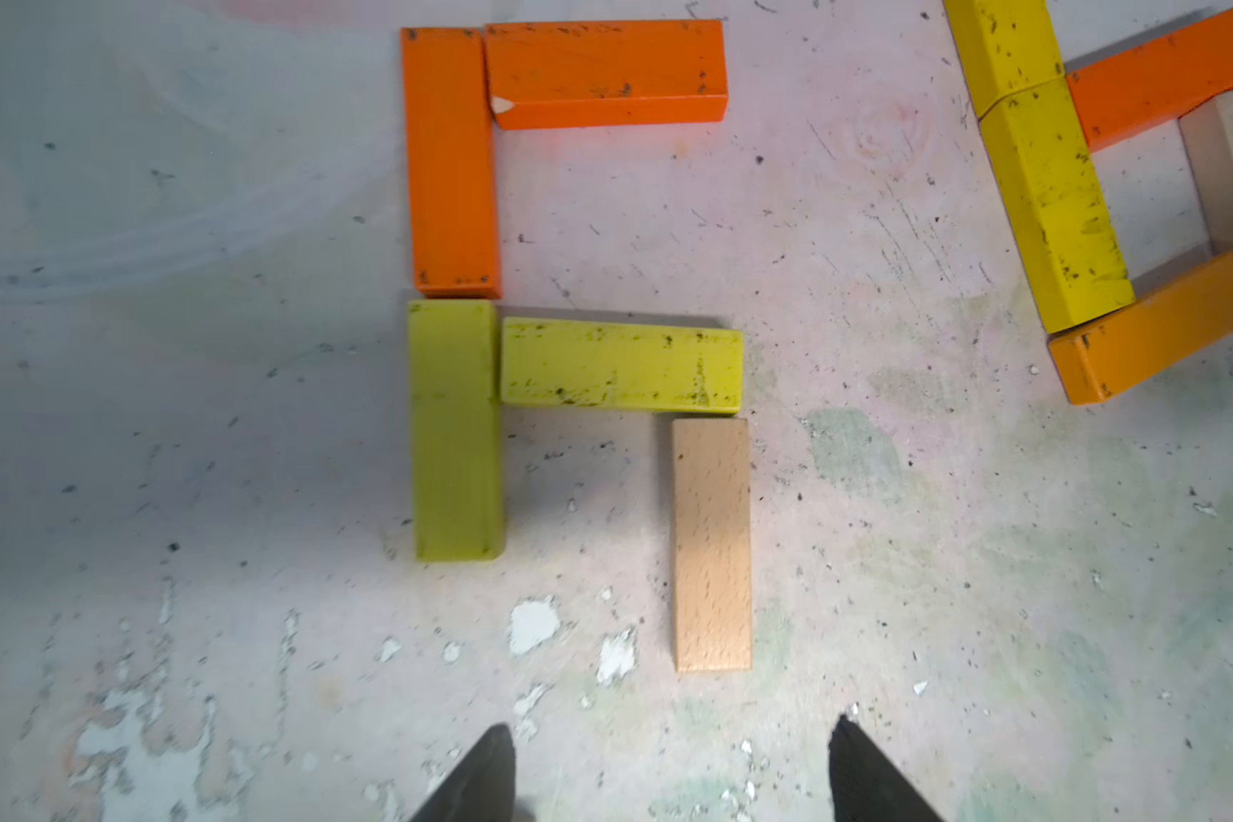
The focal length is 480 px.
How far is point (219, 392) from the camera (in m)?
0.177
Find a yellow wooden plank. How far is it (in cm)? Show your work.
Position in the image: (454, 329)
Edges: (411, 431), (500, 428)
Apparent span = sqrt((500 - 411)^2 + (431 - 428)^2) = 89 px
Real span ≈ 3.0 cm
Depth = focal length * real span / apparent span = 480 * 3.0 / 89 = 16.2 cm
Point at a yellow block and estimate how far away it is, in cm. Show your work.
Position in the image: (592, 364)
Edges: (502, 361), (742, 371)
Apparent span = sqrt((742 - 502)^2 + (371 - 361)^2) = 240 px
Real span ≈ 8.8 cm
Depth = focal length * real span / apparent span = 480 * 8.8 / 240 = 17.6 cm
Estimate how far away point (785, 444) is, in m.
0.195
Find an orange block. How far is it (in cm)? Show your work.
Position in the image: (592, 73)
Edges: (489, 77), (724, 67)
Apparent span = sqrt((724 - 489)^2 + (77 - 67)^2) = 235 px
Real span ≈ 8.7 cm
Depth = focal length * real span / apparent span = 480 * 8.7 / 235 = 17.8 cm
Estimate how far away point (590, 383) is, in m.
0.176
